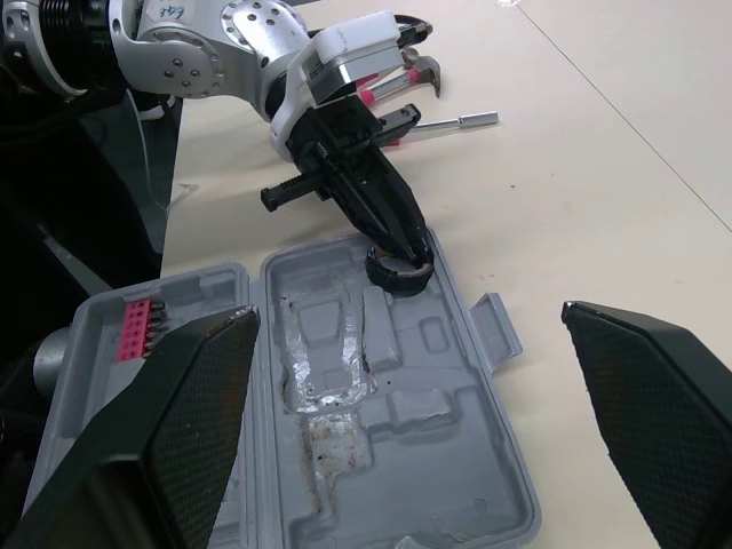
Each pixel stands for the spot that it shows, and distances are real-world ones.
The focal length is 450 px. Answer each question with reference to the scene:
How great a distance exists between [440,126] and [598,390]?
0.34 metres

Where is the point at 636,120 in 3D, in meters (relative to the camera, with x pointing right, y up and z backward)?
(0.223, 0.127, -0.373)

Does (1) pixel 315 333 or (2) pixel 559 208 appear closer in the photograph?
(1) pixel 315 333

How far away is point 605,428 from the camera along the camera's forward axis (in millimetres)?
86

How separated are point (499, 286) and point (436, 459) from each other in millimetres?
116

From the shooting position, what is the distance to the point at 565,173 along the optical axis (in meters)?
0.34

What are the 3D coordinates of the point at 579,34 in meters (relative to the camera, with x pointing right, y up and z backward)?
(0.220, 0.249, -0.468)

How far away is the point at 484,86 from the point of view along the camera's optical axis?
43.1 centimetres

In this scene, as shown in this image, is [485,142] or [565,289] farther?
[485,142]

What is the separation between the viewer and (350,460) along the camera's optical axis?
229mm

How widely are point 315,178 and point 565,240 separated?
17.2 cm

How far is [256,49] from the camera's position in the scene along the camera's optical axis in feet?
0.90

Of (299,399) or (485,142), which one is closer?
(299,399)

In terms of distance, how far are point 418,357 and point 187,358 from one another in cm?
20.0

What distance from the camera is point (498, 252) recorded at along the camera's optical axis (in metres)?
0.30

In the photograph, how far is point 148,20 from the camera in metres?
0.27

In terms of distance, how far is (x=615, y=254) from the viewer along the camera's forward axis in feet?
0.96

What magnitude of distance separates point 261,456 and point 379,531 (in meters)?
0.07

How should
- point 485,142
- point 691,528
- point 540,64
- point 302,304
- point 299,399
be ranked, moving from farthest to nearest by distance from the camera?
point 540,64 → point 485,142 → point 302,304 → point 299,399 → point 691,528

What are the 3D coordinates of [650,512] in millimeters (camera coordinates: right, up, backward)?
(46, -39, -73)

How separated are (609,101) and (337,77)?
0.956 feet

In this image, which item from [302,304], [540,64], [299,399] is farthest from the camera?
[540,64]

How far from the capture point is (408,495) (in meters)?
0.22
